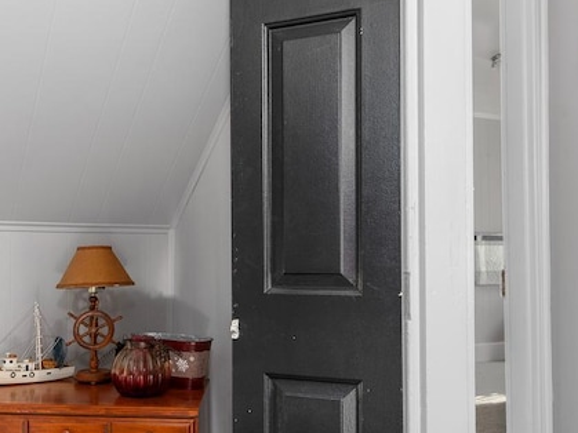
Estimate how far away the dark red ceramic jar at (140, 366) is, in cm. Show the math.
Opposite edges: (139, 335), (139, 398)
Actual span ≈ 19.3 cm
Span in pixels = 398 − 335 = 63 px
Focal length ≈ 700 px
Depth = focal length × actual span ÷ span in pixels = 700 × 19.3 ÷ 63 = 214.4 cm
